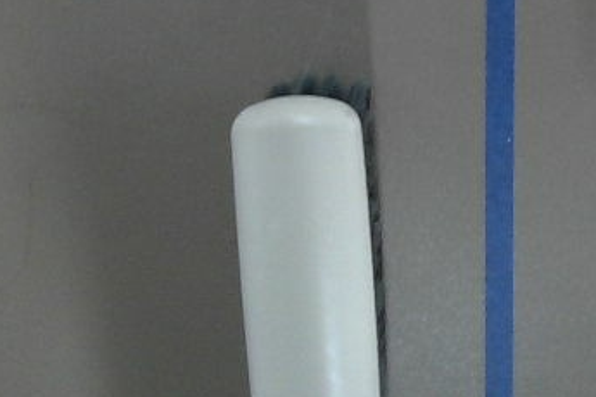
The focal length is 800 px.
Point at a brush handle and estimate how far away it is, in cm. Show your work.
Location: (298, 159)
Edge pixels: (244, 304), (373, 295)
Span in the image = √((373 − 244)² + (304 − 295)²) = 129 px
Physical span ≈ 3.8 cm
Depth = focal length × physical span ÷ span in the image = 800 × 3.8 ÷ 129 = 23.6 cm
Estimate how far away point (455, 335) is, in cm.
28.7
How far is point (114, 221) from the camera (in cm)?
28.6
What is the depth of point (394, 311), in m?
0.286
